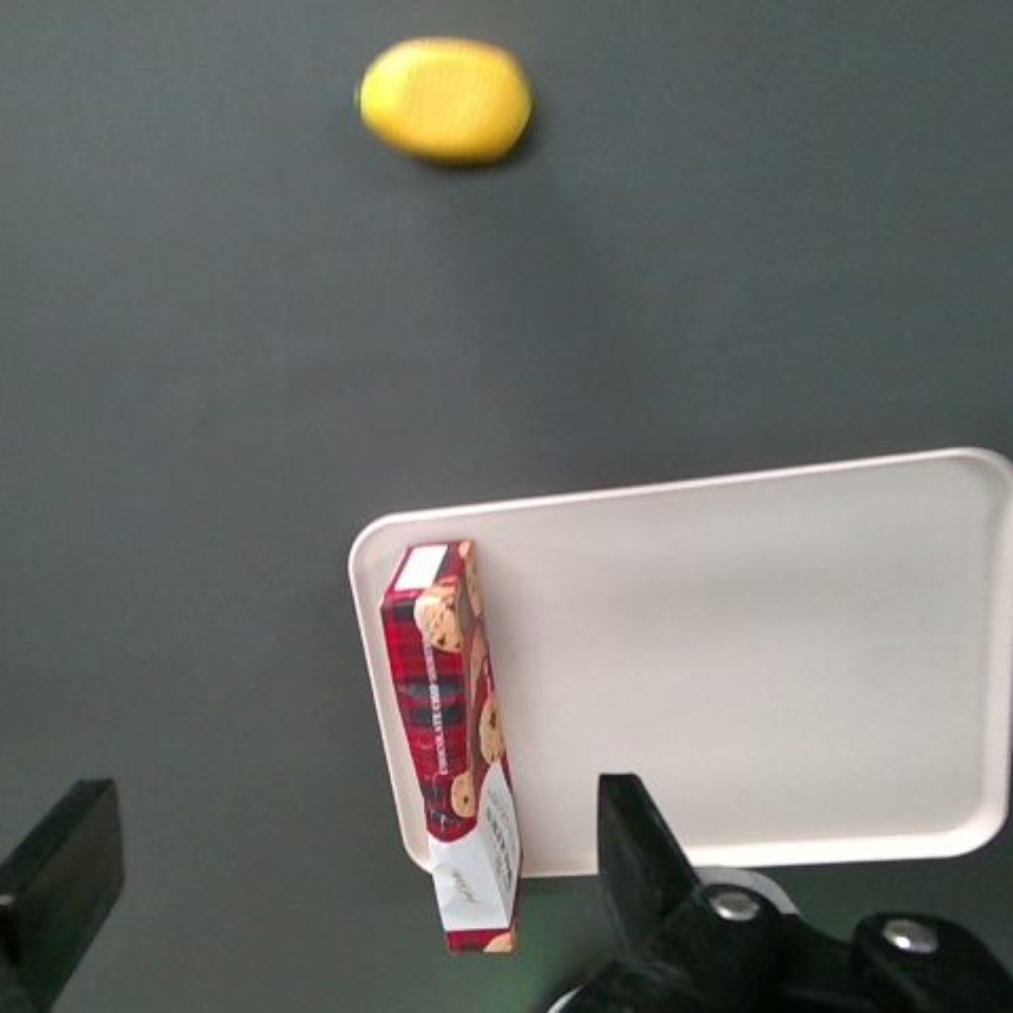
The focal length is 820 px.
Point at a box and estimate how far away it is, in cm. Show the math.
Position in the image: (454, 773)
Opposite edges: (421, 544), (484, 948)
Span in the image = √((484 - 421)² + (948 - 544)²) = 409 px
Real span ≈ 24.1 cm
Depth = focal length · real span / span in the image = 820 · 24.1 / 409 = 48.3 cm
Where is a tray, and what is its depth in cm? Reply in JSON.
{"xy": [746, 655], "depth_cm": 49.4}
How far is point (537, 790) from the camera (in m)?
0.543
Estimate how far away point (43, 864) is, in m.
0.119
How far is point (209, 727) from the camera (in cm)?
56.2
